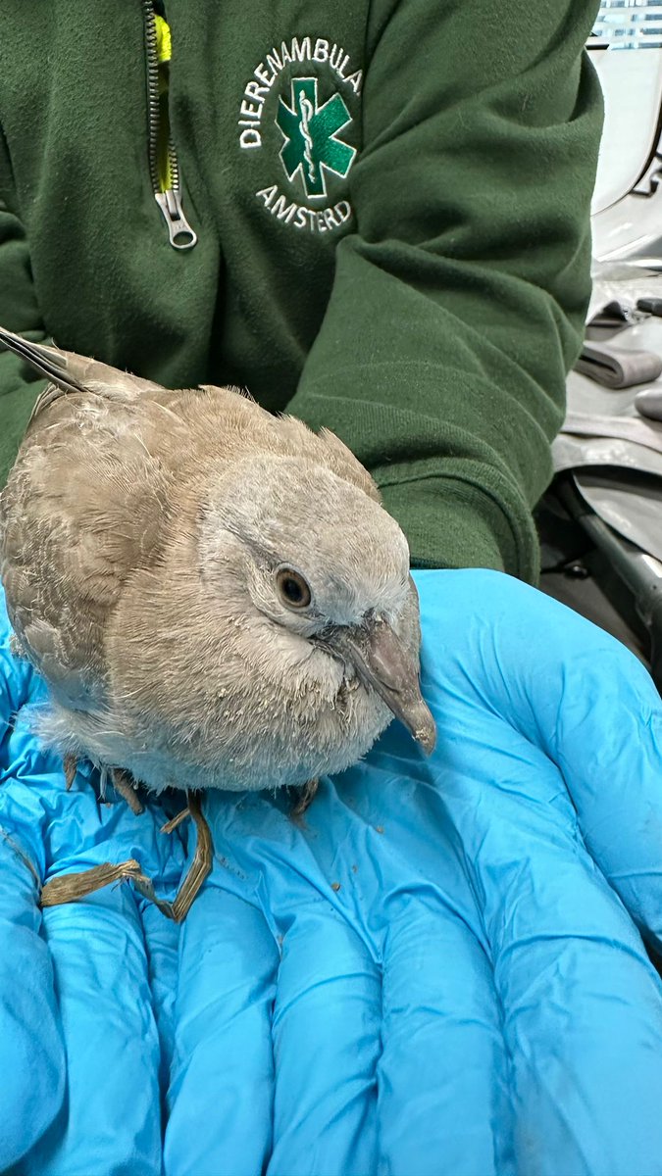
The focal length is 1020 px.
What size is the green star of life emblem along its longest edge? Approx. 4.1 cm
